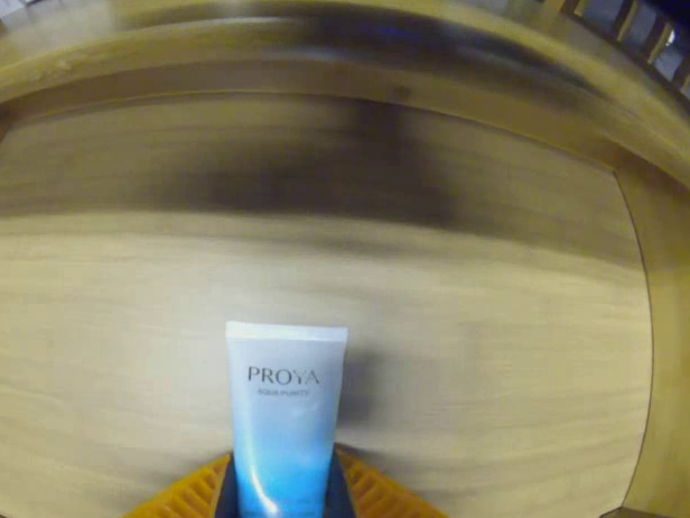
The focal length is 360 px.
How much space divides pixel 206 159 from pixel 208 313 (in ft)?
0.325

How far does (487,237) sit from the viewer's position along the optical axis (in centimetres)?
18.6

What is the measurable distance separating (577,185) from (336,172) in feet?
0.589

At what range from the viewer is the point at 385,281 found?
6.62 inches

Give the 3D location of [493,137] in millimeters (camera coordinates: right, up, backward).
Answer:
(103, 99, -219)

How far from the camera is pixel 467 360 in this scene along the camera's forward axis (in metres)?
0.158

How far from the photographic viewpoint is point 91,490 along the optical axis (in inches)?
4.02

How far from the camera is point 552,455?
0.474 feet

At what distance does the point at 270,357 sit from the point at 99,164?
17.3cm

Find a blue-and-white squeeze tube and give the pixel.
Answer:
(281,436)

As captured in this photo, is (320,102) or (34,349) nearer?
(34,349)

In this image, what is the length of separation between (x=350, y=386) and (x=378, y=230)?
86mm

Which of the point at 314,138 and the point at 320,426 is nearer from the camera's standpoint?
the point at 320,426

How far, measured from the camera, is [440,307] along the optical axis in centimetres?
16.6

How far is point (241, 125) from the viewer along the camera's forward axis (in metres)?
0.196

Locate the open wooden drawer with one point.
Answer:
(100, 357)

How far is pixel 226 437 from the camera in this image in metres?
0.129

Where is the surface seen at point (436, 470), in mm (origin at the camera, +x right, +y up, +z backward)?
(47, -107, -135)

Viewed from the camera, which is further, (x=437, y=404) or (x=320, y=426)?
(x=437, y=404)
